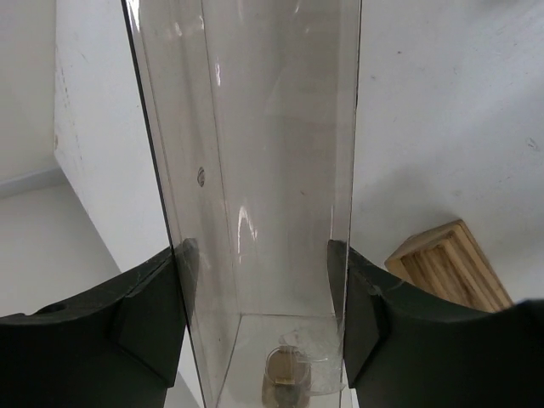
camera range to point (x=104, y=382): 7.1cm
sensor-to-point (x=90, y=130) distance: 42.7cm
sensor-to-point (x=399, y=198) distance: 16.7cm
distant one of point (x=67, y=114), point (x=67, y=302): point (x=67, y=114)
estimated depth of point (x=492, y=188): 13.7cm
point (x=37, y=131) z-depth: 50.8cm
